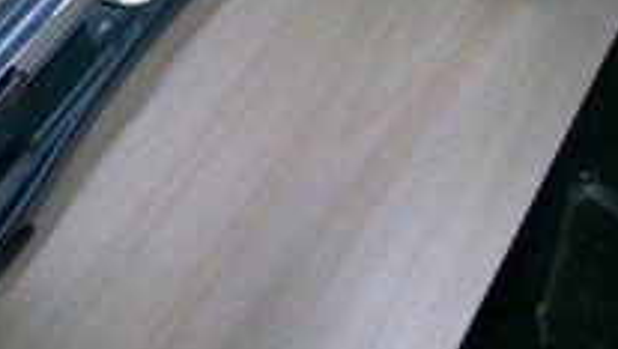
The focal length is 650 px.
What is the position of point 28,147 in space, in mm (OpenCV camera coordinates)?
(-84, -8, 183)

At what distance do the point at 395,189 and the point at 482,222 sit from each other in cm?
3.1

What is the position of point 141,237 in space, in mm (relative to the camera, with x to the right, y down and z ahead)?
(-52, 19, 195)

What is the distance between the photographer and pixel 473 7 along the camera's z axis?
0.269 metres

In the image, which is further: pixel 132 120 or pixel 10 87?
pixel 132 120

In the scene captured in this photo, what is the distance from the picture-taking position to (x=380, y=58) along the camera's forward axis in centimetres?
24.7

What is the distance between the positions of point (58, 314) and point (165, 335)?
32mm

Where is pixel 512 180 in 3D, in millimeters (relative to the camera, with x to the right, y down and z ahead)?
(68, 2, 241)

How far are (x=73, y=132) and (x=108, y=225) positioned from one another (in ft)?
0.100

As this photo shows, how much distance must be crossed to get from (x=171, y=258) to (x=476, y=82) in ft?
0.430

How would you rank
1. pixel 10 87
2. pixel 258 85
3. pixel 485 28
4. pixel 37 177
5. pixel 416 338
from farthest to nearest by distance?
pixel 485 28
pixel 258 85
pixel 416 338
pixel 37 177
pixel 10 87

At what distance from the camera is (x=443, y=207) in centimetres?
22.9

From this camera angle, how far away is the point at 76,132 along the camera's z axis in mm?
190

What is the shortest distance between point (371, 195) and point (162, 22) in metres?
0.091

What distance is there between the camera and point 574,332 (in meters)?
0.096

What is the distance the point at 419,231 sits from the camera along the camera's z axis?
0.223 m

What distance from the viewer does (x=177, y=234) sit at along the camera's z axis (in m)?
0.199

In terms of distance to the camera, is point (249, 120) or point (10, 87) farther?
point (249, 120)

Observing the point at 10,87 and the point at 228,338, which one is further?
the point at 228,338

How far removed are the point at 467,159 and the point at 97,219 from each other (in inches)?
5.06

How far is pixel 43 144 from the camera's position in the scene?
18.5cm

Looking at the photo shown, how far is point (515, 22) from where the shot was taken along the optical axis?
0.271m

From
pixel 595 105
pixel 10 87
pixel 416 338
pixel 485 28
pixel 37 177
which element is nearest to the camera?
pixel 10 87
